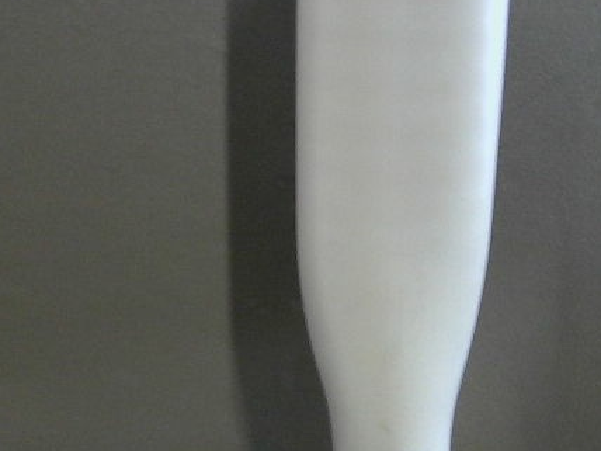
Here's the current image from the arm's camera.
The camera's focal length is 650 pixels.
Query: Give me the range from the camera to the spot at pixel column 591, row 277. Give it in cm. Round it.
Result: About 19 cm.
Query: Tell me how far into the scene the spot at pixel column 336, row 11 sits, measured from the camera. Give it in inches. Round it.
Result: About 6 in.
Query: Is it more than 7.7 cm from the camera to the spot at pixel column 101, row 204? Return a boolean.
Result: True
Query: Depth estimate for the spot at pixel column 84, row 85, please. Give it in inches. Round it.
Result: About 7 in.
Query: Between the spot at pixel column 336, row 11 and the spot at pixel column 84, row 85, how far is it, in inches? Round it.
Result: About 3 in.
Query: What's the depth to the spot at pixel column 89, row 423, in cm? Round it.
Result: About 20 cm.
